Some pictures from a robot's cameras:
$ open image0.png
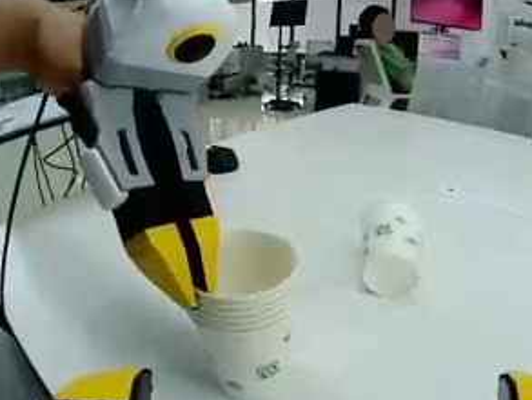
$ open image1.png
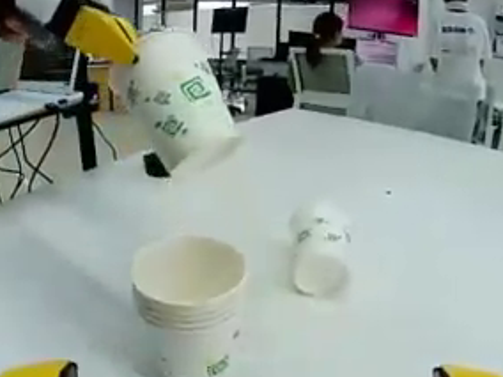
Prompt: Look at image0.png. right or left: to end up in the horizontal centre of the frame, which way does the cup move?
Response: left

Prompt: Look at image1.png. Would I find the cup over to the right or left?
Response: left

